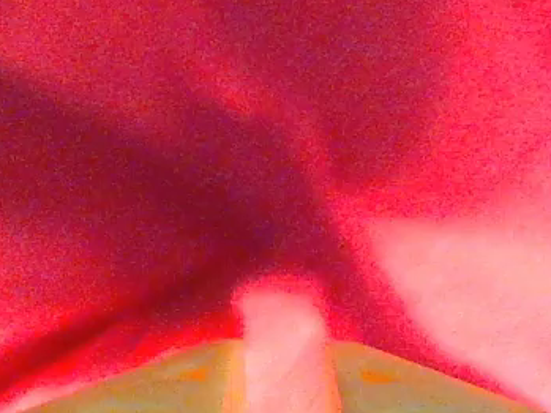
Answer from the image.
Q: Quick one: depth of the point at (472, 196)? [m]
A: approximately 0.114 m
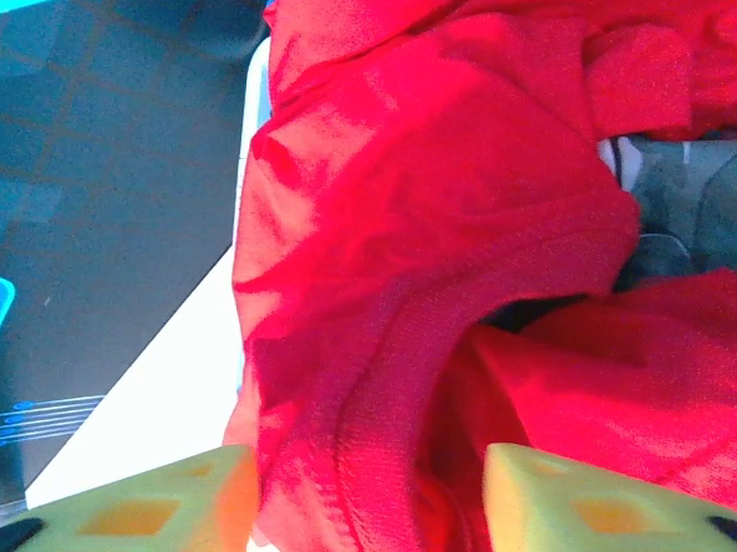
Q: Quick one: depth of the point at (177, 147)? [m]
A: approximately 0.313 m
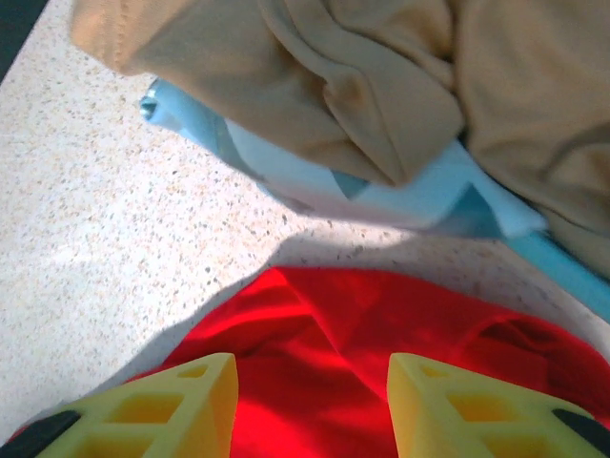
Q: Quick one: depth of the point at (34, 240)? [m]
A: approximately 0.360 m
